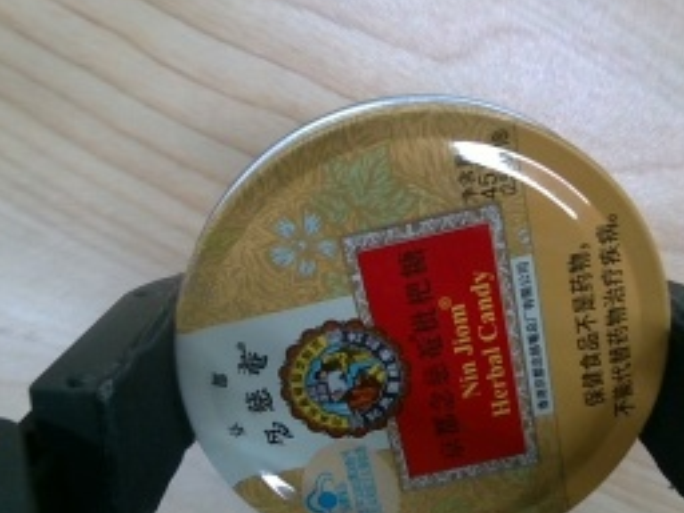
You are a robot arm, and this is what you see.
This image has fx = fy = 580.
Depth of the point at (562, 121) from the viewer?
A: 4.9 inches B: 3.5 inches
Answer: A
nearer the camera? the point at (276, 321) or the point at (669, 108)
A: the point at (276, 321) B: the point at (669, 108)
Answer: A
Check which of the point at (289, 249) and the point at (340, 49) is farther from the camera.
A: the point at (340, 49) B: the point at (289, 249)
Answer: A
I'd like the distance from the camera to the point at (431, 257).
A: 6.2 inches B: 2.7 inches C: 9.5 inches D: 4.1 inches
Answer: B
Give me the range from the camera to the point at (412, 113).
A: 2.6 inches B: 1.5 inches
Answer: A
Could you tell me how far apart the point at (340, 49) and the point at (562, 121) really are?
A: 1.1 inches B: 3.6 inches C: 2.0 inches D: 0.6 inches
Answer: C
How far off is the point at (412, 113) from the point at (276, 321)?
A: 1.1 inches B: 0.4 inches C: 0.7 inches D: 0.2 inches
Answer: A
